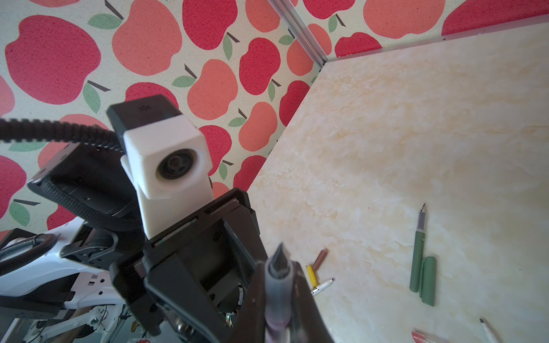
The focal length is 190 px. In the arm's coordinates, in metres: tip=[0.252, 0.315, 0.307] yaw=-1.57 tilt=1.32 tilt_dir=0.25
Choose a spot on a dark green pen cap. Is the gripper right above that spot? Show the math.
Dark green pen cap: at (429, 261)
Spot straight below the gripper: (428, 322)
Gap right in the picture: about 0.034 m
Gap up in the picture: about 0.060 m
Picture right, in the arm's axes = (cos(yaw), sin(yaw)) = (cos(-1.57), sin(-1.57)) = (0.001, -1.000)
Picture up, in the arm's axes = (-sin(yaw), cos(yaw)) = (1.000, 0.001)
Move = gap right * picture right + gap up * picture up = 0.034 * (0.001, -1.000) + 0.060 * (1.000, 0.001) = (0.060, -0.034) m
Target = tip + move = (0.252, 0.315) + (0.060, -0.034) = (0.312, 0.281) m
Length of the move = sqrt(0.060^2 + (-0.034)^2) = 0.069 m
Lined up (within 0.02 m)? 0.069 >= 0.02, so no
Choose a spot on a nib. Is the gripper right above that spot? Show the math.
Nib: at (279, 267)
Spot straight below the gripper: (428, 322)
Gap right in the picture: about 0.022 m, after correcting for the viewing angle (in raw pixels, the point is left of the landing spot)
Gap up in the picture: about -0.007 m, after correcting for the viewing angle (in raw pixels, the point is above the landing spot)
Picture right, in the arm's axes = (cos(yaw), sin(yaw)) = (cos(-1.57), sin(-1.57)) = (0.001, -1.000)
Picture up, in the arm's axes = (-sin(yaw), cos(yaw)) = (1.000, 0.001)
Move = gap right * picture right + gap up * picture up = 0.022 * (0.001, -1.000) + (-0.007) * (1.000, 0.001) = (-0.007, -0.022) m
Target = tip + move = (0.252, 0.315) + (-0.007, -0.022) = (0.245, 0.293) m
Length of the move = sqrt((-0.007)^2 + (-0.022)^2) = 0.023 m
Lined up (within 0.02 m)? 0.023 >= 0.02, so no
